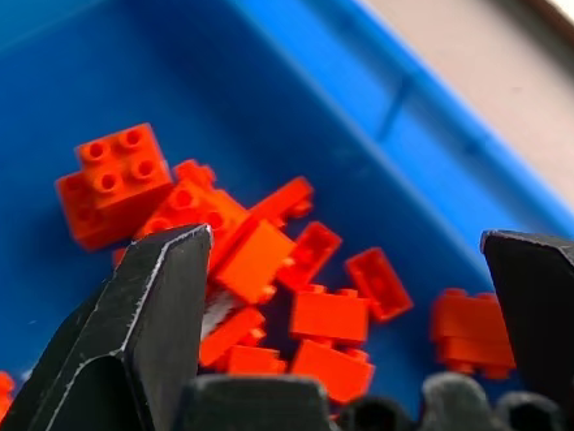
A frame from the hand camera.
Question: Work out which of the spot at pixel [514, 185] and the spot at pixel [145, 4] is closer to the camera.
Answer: The spot at pixel [514, 185], it seems.

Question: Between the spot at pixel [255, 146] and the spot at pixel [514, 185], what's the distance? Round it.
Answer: The distance is about 0.11 m.

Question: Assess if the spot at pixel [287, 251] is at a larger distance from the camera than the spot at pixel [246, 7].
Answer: Nope.

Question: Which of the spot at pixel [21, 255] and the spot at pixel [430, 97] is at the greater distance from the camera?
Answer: Probably the spot at pixel [21, 255].

